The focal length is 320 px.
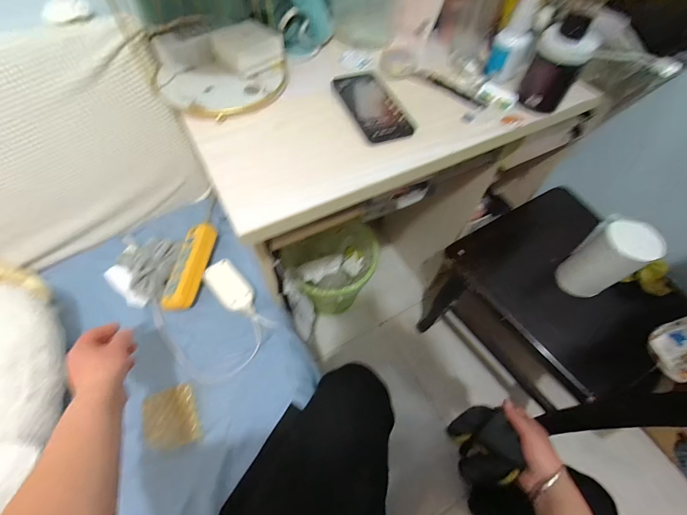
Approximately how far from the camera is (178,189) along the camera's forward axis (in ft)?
2.102

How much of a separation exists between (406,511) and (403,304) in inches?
24.51

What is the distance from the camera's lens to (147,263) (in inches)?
23.67

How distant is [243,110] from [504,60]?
41.8cm

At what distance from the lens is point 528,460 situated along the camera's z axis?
451 millimetres

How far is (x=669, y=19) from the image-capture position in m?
0.470

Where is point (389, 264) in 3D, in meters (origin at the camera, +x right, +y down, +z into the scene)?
(0.173, 0.030, 1.216)

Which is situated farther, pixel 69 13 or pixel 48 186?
pixel 48 186

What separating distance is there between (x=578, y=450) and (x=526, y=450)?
1.049 meters

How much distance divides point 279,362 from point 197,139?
1.195 feet

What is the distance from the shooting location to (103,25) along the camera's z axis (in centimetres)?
47.8

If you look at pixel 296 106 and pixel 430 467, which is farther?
pixel 430 467

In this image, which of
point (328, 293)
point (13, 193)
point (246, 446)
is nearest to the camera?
point (246, 446)

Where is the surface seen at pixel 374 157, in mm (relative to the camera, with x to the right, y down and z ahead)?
(42, -132, 432)

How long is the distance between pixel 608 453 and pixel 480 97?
4.281ft

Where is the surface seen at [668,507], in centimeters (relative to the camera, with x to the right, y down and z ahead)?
(102.5, 78.9, 99.6)

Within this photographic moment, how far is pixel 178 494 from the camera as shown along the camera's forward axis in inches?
18.25

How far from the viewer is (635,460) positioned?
1.028 metres

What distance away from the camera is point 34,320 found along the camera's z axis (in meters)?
0.483

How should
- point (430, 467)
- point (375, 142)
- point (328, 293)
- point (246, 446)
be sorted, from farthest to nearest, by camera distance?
1. point (430, 467)
2. point (328, 293)
3. point (246, 446)
4. point (375, 142)

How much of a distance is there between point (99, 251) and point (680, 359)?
3.190 ft

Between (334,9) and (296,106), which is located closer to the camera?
(296,106)

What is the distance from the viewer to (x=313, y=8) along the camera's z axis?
1.806 ft
